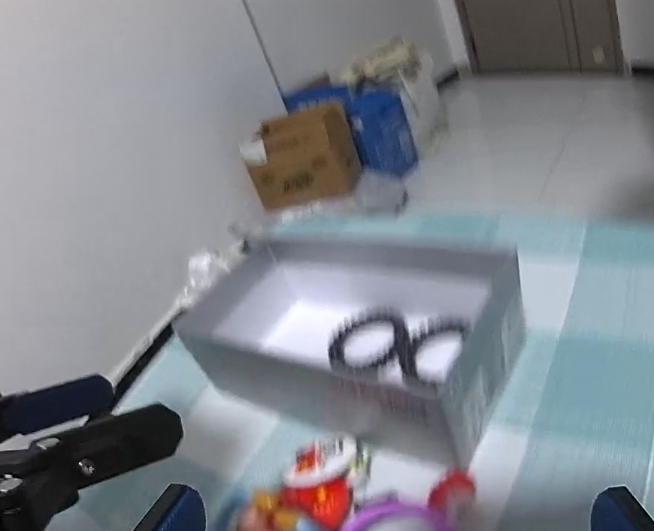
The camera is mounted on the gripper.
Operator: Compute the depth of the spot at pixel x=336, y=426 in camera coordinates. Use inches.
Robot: 8.9 inches
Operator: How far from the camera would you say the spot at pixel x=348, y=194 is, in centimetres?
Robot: 122.8 centimetres
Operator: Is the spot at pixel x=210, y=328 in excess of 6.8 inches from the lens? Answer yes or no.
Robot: yes
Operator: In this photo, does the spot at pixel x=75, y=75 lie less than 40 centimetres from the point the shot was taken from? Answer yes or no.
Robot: no
